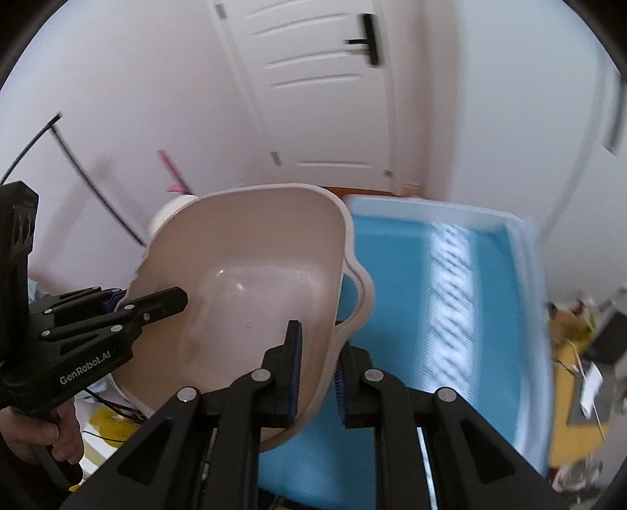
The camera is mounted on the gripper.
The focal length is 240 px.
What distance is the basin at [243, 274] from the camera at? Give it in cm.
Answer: approximately 18.1 centimetres
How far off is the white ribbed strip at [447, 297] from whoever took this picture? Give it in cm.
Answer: approximately 24.5 centimetres
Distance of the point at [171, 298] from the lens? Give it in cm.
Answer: approximately 14.6 centimetres
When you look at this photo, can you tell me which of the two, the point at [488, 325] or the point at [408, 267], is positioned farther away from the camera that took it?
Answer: the point at [408, 267]
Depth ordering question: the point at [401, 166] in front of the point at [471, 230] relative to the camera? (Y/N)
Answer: N
